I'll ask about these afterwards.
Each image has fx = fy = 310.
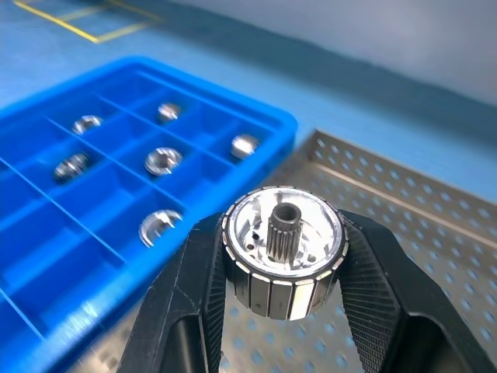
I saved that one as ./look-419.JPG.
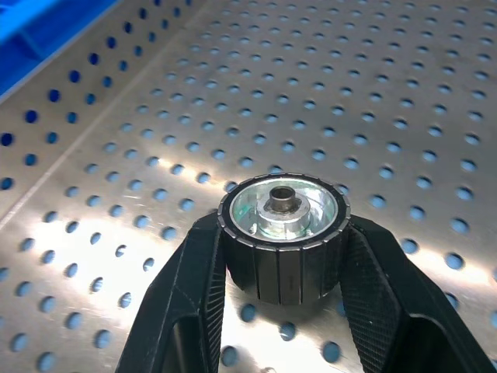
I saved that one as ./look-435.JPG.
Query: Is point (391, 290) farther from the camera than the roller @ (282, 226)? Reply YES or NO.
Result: NO
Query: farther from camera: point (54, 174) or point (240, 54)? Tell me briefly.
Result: As for point (54, 174) and point (240, 54), the farther away is point (240, 54).
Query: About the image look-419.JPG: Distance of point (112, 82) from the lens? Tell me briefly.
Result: Point (112, 82) sits 35.3 cm from the camera.
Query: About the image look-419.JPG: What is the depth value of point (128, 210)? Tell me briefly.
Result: Relative to the camera, point (128, 210) sits at a depth of 24.1 cm.
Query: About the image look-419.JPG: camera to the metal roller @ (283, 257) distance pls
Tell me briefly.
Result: Measured from the camera, the metal roller @ (283, 257) is 7.9 cm away.
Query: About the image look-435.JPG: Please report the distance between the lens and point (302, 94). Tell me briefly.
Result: Measured from the camera, point (302, 94) is 17.9 cm away.
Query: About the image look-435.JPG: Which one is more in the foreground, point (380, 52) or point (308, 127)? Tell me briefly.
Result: From the camera's viewpoint, the closer of point (380, 52) and point (308, 127) is point (308, 127).
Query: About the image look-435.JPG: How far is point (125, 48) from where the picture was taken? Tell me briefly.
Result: Relative to the camera, point (125, 48) sits at a depth of 18.8 cm.
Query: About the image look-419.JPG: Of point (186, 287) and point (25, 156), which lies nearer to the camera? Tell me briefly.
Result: Between point (186, 287) and point (25, 156), the one more in the foreground is point (186, 287).
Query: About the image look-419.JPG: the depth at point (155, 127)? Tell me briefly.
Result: The z-distance from the camera to point (155, 127) is 31.8 cm.
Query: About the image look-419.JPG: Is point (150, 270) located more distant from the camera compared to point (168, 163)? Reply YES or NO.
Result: NO
